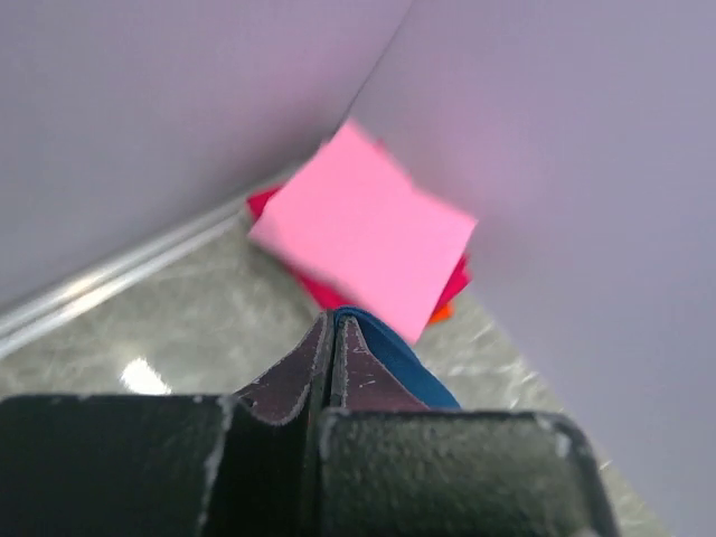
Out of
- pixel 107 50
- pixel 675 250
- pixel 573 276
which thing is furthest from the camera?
pixel 573 276

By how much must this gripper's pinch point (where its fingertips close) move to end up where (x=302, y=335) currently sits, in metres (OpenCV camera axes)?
(-0.061, 0.062, 0.399)

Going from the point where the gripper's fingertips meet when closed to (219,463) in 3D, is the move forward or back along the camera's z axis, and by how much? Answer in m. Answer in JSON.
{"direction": "back", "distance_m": 0.114}

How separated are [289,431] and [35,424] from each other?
0.077 ft

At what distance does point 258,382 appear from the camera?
0.291ft

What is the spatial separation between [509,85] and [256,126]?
30.0cm

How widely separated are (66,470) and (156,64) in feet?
1.195

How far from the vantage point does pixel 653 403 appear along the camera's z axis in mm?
585

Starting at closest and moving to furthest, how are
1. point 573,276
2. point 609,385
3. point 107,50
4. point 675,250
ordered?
point 107,50 < point 675,250 < point 573,276 < point 609,385

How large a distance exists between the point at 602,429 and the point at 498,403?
0.179m

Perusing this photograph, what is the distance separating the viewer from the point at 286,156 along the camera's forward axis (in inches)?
25.34

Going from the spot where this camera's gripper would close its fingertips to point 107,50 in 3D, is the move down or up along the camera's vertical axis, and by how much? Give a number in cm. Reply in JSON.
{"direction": "up", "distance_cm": 16.4}

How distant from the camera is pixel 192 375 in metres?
0.473

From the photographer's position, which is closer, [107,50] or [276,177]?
[107,50]

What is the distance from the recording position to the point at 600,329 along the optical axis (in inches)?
23.06

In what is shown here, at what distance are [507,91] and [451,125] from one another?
0.088 metres

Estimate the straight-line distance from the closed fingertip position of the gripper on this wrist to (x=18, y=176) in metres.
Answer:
0.312

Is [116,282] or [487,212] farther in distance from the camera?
[487,212]

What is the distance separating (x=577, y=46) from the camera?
1.460 feet

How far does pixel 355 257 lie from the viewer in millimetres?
517

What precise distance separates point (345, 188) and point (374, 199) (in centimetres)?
4.2

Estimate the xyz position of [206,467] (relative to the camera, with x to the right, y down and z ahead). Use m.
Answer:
(-0.011, 0.015, 0.033)

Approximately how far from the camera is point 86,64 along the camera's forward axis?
284 mm

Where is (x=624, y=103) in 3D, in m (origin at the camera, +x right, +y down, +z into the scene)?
(0.274, -0.172, 0.442)

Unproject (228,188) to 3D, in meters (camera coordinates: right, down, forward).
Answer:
(-0.170, -0.110, 0.582)

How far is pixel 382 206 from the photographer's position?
0.563m

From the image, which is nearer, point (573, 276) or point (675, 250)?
point (675, 250)
